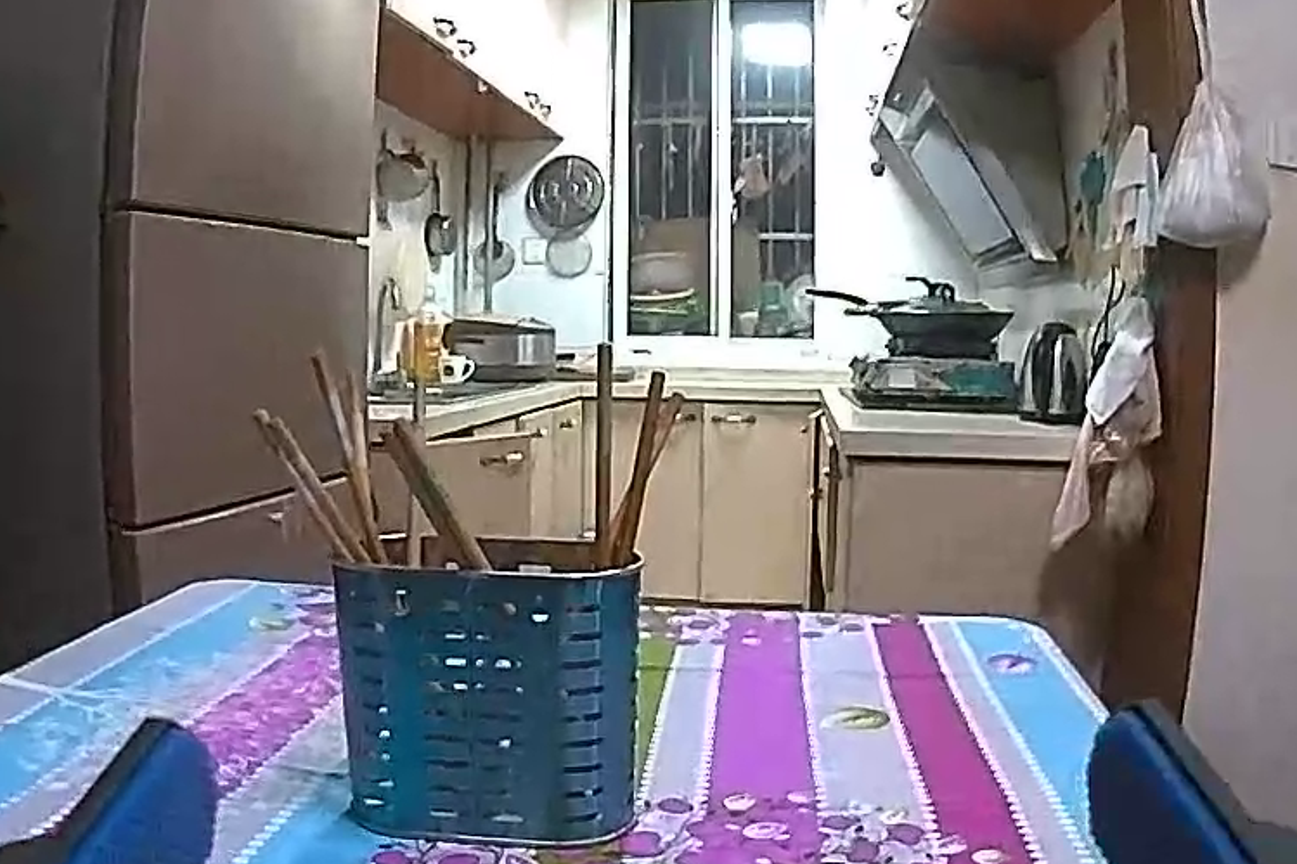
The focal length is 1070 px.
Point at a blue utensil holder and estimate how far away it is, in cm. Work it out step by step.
Location: (489, 696)
Opposite edges: (343, 691), (636, 691)
Size in the image = 636 − 343 = 293 px
Physical size ≈ 14.3 cm
Depth = focal length × physical size / size in the image = 1070 × 14.3 / 293 = 52.2 cm
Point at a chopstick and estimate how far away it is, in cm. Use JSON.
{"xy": [440, 501], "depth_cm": 45.7}
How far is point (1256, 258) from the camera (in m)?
1.473
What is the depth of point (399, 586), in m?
0.477
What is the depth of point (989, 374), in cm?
234.7
